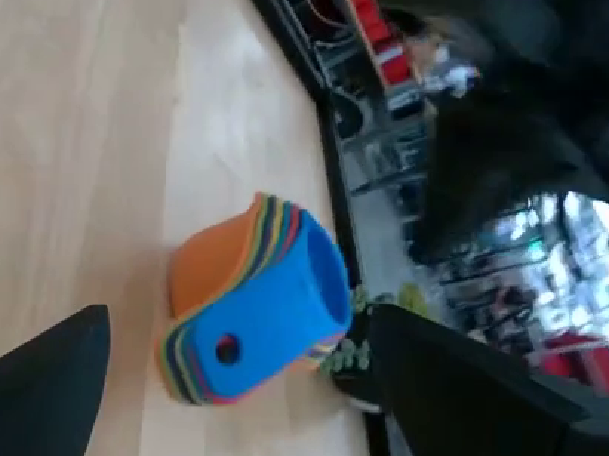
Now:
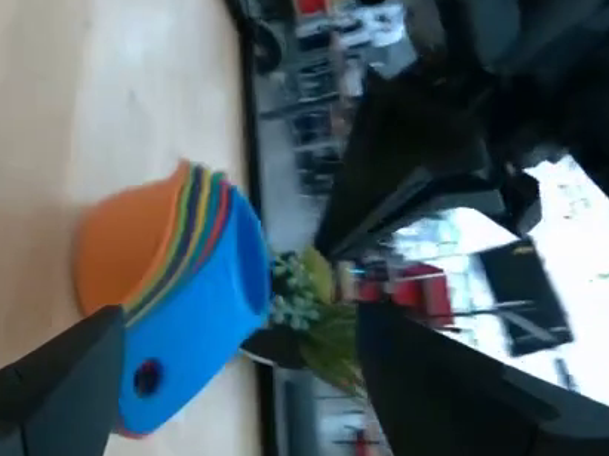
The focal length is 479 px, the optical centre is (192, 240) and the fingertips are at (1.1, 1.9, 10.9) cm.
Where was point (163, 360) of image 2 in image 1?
[240, 335]
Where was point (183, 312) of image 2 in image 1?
[259, 297]
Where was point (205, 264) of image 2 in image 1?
[278, 262]
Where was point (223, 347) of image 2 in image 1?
[301, 341]
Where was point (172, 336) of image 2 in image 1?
[249, 317]
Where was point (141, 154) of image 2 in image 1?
[224, 203]
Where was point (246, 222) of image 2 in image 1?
[319, 237]
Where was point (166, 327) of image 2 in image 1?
[242, 309]
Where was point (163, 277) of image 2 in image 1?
[244, 277]
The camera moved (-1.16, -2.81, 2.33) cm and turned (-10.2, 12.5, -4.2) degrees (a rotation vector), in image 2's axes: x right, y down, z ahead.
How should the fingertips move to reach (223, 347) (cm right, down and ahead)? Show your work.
Match in image 1: (301, 341)
Lens distortion: small
Without the rotation = (301, 341) rotated by (10.2, -12.5, 4.2) degrees = (189, 256)
Disparity in y = 256 − 347 = -91 px
Pixels from centre = 256 − 240 = 16 px
Depth = (focal length × move down − pixels from centre × move ahead) ÷ disparity = (479 × (-2.81) − 16 × 2.33) ÷ (-91) = (-1345.99 − 37.28) ÷ (-91) = -1383.27 ÷ (-91) = 15.2 cm
Right of the camera = (x − centre x) × depth ÷ focal length = (223 − 192) × 15.2 ÷ 479 = 1.0 cm
Down from the camera = (y − centre y) × depth ÷ focal length = (347 − 240) × 15.2 ÷ 479 = 3.4 cm
Offset = (right, down, depth) − fingertips = (1.0, 3.4, 15.2) − (1.1, 1.9, 10.9) = (-0.1, 1.5, 4.3) cm
Is that point where the fingertips would close? no
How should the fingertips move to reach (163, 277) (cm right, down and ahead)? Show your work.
Match in image 1: (244, 277)
Lens distortion: small
Without the rotation = (244, 277) rotated by (10.2, -12.5, 4.2) degrees = (139, 191)
Disparity in y = 191 − 277 = -86 px
Pixels from centre = 191 − 240 = -49 px
Depth = (focal length × move down − pixels from centre × move ahead) ÷ disparity = (479 × (-2.81) − (-49) × 2.33) ÷ (-86) = (-1345.99 − (-114.17)) ÷ (-86) = -1231.82 ÷ (-86) = 14.3 cm
Right of the camera = (x − centre x) × depth ÷ focal length = (163 − 192) × 14.3 ÷ 479 = -0.9 cm
Down from the camera = (y − centre y) × depth ÷ focal length = (277 − 240) × 14.3 ÷ 479 = 1.1 cm
Offset = (right, down, depth) − fingertips = (-0.9, 1.1, 14.3) − (1.1, 1.9, 10.9) = (-2.0, -0.8, 3.4) cm
Is that point where the fingertips would close? no
